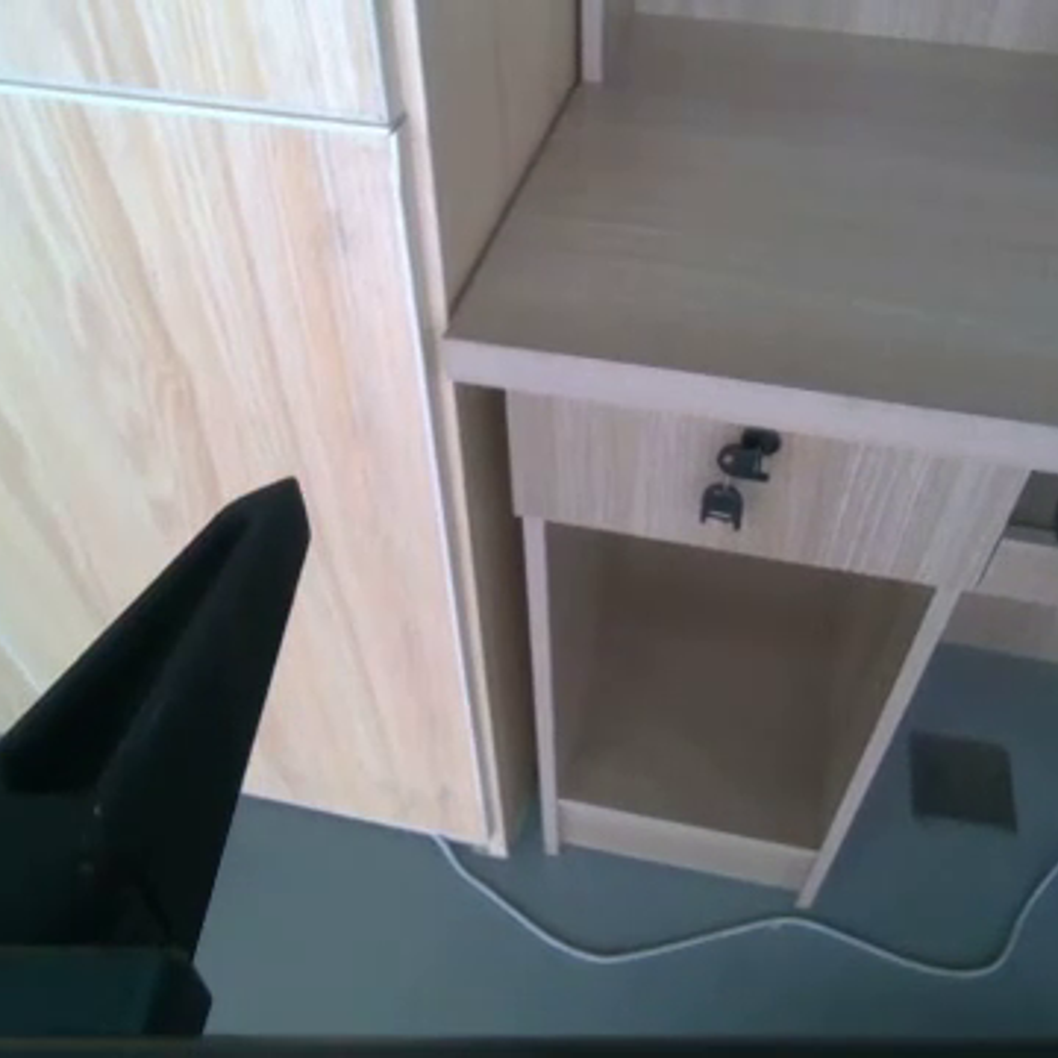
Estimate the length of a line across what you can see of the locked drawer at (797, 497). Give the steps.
Actual size ≈ 27.9 cm
Edge pixels: (513, 453), (1000, 530)
Size in the image = sqrt((1000 - 513)^2 + (530 - 453)^2) = 493 px
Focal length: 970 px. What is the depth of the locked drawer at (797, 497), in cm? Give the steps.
Depth = focal length * actual size / size in the image = 970 * 27.9 / 493 = 54.9 cm
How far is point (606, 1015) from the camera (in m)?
0.949
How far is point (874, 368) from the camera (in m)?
0.491
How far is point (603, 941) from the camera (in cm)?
99.3
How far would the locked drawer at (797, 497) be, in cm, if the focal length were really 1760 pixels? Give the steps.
Depth = focal length * actual size / size in the image = 1760 * 27.9 / 493 = 99.6 cm
